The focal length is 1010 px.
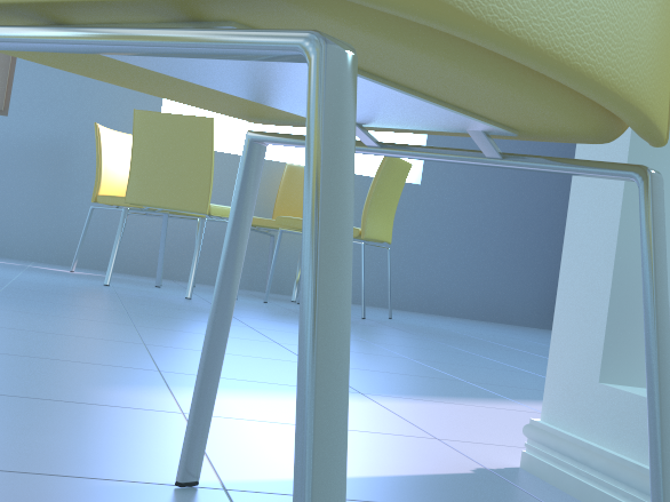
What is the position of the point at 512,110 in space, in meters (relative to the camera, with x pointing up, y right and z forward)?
(0.09, 0.11, 0.62)

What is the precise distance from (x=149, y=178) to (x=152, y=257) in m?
1.43

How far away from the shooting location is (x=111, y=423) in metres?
1.18

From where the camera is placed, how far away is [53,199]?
17.0 ft

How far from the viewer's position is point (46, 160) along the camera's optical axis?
5.18 metres

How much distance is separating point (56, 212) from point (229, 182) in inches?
35.6

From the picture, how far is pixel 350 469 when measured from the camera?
1.12m

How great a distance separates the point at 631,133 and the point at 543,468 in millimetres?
408

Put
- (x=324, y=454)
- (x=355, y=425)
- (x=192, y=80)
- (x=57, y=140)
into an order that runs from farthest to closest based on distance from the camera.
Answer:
(x=57, y=140)
(x=355, y=425)
(x=192, y=80)
(x=324, y=454)

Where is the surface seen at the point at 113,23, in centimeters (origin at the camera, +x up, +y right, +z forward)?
(12, -12, 54)

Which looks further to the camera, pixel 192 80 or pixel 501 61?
pixel 192 80

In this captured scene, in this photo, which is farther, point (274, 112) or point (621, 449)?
point (621, 449)

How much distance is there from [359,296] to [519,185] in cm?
114

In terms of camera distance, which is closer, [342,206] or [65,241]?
[342,206]

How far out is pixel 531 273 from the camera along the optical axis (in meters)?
5.86

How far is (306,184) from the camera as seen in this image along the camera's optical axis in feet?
1.30

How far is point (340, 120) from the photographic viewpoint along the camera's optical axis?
0.40 metres

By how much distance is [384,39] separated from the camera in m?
0.48

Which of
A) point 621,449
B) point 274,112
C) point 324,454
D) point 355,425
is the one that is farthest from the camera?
point 355,425

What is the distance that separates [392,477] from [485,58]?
68 cm

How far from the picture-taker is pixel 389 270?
4.53 metres

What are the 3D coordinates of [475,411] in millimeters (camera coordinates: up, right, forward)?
(-276, 242, 1765)

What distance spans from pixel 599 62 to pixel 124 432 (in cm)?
77
